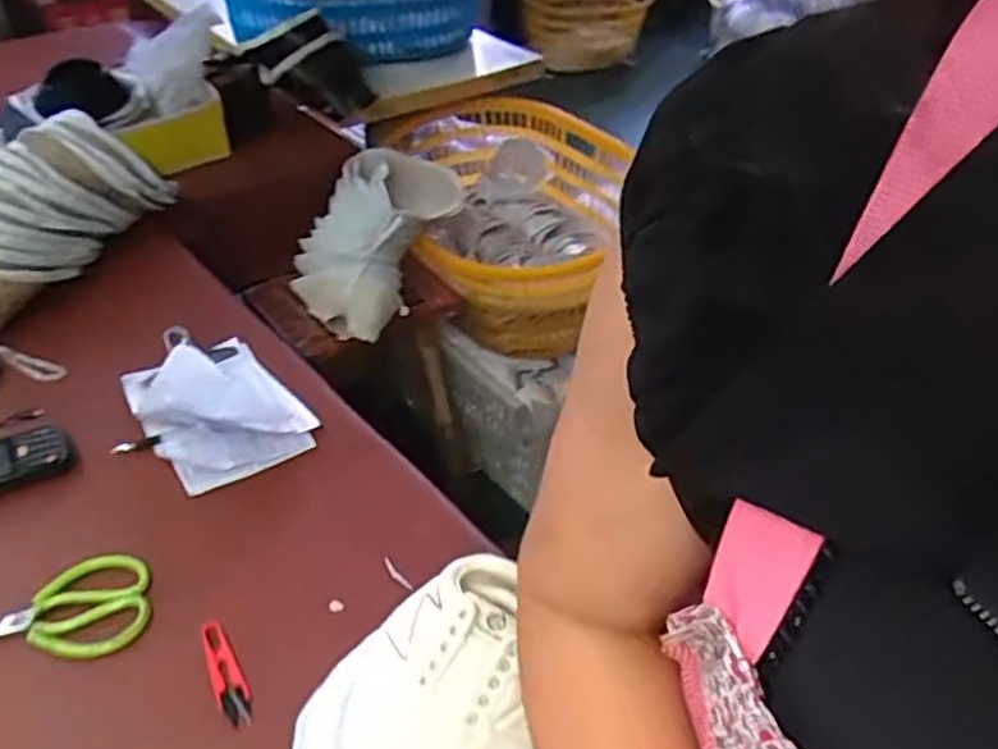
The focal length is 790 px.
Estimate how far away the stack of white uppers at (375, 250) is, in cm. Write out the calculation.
Edges: (420, 157), (319, 321)
True span ≈ 33.9 cm
Span in pixels = √((420 - 319)² + (321 - 157)²) = 193 px
Distance from the camera = focal length · true span / span in pixels = 790 · 33.9 / 193 = 138.8 cm
